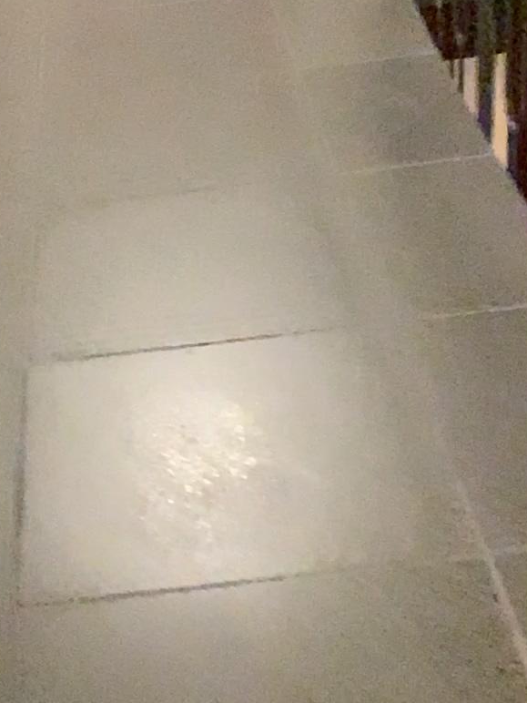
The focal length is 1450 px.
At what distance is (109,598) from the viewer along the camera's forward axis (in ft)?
6.81

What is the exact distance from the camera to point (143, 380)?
2561 millimetres

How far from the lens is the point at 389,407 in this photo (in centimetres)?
244

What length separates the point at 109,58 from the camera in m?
4.00

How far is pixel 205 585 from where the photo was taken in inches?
82.4

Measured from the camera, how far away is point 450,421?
239cm

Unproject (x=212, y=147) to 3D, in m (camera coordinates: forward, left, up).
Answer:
(3.43, 0.12, 0.48)

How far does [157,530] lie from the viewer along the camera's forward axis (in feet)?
7.23

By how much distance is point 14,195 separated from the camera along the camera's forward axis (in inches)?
129

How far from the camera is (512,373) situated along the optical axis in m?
2.49
